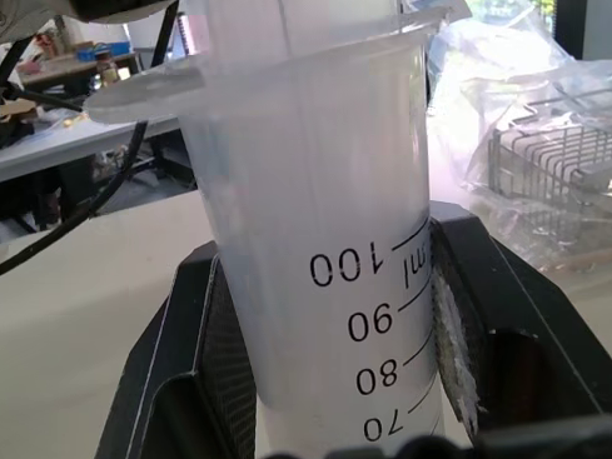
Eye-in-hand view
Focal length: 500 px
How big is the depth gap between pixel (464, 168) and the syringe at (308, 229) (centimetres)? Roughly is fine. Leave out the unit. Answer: 41
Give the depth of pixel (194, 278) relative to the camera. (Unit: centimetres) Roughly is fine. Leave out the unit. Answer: 8
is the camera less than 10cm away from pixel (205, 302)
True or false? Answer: True
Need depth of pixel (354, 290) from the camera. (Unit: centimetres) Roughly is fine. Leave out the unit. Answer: 7
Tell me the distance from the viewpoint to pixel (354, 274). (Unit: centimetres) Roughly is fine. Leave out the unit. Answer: 7
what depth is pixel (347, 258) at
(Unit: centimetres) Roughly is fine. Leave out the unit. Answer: 7
